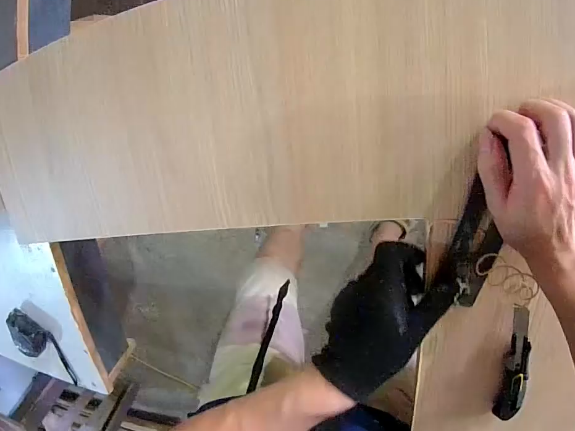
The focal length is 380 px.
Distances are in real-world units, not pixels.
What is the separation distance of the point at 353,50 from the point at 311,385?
278 mm

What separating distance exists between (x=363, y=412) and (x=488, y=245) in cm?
33.0

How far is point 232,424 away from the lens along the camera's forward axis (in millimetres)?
306

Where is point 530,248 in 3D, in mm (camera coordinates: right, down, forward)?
(198, 24, 266)

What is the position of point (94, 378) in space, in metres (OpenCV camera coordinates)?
(-0.325, 0.257, 0.529)

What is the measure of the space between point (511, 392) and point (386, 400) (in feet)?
0.689

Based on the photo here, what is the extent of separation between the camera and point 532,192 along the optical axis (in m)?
0.233

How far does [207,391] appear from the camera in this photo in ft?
1.715

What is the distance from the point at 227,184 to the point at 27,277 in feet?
1.197

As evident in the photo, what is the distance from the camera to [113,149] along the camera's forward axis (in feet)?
1.094

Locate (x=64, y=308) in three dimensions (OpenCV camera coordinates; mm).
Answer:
(-323, 123, 466)

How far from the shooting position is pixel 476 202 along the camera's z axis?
0.296 meters

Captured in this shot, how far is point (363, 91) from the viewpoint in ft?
0.917

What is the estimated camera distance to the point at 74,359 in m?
0.514

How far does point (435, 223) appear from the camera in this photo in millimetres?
314

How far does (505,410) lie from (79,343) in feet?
2.005

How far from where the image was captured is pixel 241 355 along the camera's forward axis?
1.853 ft
